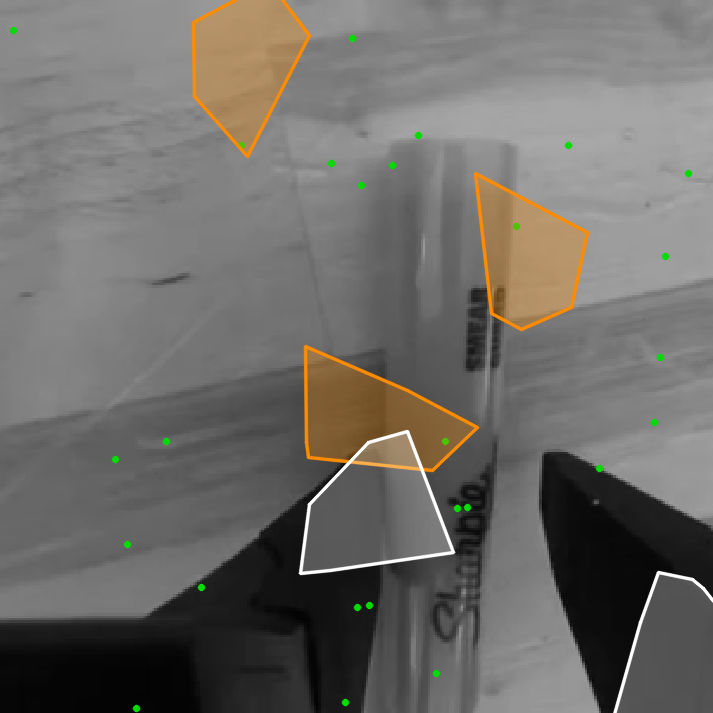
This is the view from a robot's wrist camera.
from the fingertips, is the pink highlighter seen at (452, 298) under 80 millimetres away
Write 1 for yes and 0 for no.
1
